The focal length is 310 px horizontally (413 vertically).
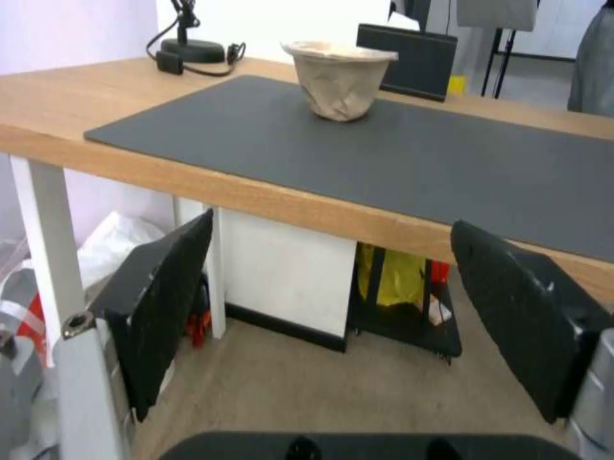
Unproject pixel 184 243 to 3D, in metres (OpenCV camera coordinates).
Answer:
(-0.043, 0.003, 0.110)

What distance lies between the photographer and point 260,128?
374mm

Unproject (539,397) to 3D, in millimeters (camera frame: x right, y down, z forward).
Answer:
(63, 34, 83)

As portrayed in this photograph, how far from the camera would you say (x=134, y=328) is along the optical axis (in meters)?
0.08

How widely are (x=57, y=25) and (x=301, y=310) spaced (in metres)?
0.96

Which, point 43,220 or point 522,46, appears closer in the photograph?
point 43,220

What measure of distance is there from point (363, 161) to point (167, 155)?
19.4cm

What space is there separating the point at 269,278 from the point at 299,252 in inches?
5.85

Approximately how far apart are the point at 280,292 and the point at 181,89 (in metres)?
0.76

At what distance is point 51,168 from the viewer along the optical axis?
43.1 centimetres

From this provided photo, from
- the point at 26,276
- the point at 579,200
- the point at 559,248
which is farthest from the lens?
the point at 26,276

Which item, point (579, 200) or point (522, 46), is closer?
point (579, 200)

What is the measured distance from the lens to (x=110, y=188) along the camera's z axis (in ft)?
3.12

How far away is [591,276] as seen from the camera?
229 millimetres

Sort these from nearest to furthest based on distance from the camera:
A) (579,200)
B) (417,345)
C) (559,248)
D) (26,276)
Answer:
1. (559,248)
2. (579,200)
3. (26,276)
4. (417,345)

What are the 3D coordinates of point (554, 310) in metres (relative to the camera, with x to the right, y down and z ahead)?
(0.061, 0.015, 0.076)

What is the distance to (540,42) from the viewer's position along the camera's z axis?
2242mm

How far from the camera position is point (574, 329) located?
0.07 metres

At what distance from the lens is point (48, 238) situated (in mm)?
433

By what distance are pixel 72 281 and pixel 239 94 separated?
344 millimetres

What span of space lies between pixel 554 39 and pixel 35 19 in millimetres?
2916

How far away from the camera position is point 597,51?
3.358 feet

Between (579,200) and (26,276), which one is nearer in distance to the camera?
(579,200)
